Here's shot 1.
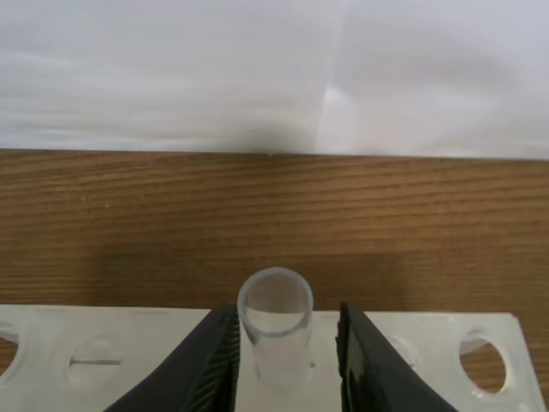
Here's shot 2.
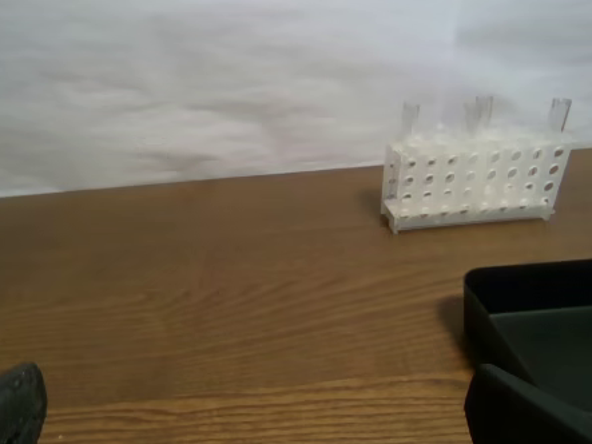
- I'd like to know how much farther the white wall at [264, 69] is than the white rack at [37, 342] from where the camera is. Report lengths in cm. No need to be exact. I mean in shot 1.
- roughly 10 centimetres
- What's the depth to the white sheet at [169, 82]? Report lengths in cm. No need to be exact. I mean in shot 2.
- roughly 55 centimetres
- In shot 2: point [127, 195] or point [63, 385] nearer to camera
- point [63, 385]
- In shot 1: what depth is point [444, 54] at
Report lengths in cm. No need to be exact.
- roughly 21 centimetres
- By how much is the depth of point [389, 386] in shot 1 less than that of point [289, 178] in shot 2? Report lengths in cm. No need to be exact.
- 56 centimetres
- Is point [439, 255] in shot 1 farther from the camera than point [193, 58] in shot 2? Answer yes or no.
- no
